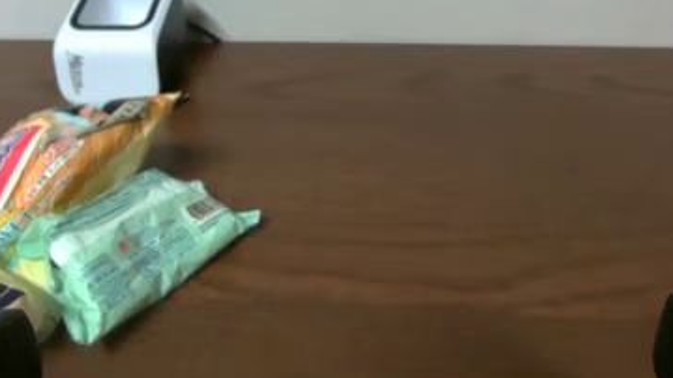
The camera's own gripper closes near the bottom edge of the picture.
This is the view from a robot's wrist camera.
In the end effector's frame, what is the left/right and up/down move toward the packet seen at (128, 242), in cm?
Aligning the claw with the packet seen at (128, 242) in gripper coordinates takes 10.7 cm to the left and 10.8 cm down.
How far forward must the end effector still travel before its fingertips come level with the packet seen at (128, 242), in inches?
Still 7.5 in.
